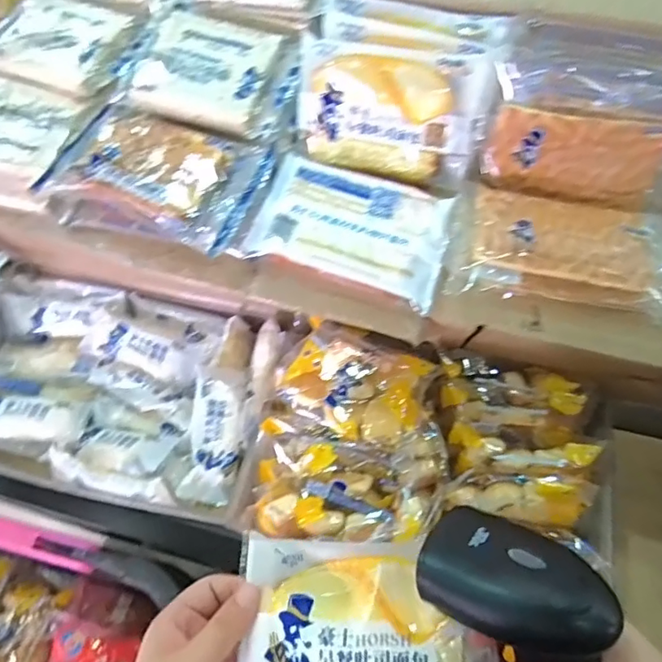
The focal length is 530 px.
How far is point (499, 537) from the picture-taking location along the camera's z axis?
27.4 cm

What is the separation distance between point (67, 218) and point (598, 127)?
419 millimetres

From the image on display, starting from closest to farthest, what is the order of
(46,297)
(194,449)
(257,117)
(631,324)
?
(631,324) → (257,117) → (194,449) → (46,297)

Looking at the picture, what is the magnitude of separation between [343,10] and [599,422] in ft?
1.360

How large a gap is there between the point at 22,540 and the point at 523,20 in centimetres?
60.6

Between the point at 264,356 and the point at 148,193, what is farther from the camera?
the point at 264,356

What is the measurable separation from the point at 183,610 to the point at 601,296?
0.346 meters

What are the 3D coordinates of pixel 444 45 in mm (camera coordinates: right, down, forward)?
(87, -218, 408)

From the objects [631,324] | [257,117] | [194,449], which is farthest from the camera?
[194,449]

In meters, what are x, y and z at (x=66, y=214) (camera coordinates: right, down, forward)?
(-0.214, -0.094, 0.432)

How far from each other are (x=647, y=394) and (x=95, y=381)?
49.3 centimetres

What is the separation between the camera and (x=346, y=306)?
1.319 feet

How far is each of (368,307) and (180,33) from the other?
0.290 meters

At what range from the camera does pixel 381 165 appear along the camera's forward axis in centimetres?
43.9

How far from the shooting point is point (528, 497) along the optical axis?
0.432 meters

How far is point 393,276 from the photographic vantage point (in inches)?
15.11

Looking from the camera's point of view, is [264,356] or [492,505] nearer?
[492,505]

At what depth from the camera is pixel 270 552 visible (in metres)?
0.328

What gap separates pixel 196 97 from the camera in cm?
43.4

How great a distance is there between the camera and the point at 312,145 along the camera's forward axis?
44.3 cm

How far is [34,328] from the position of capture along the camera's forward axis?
0.542 metres

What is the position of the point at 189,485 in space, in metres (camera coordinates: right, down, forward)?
(-0.125, 0.136, 0.473)

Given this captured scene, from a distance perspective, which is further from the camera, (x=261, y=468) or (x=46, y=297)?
(x=46, y=297)
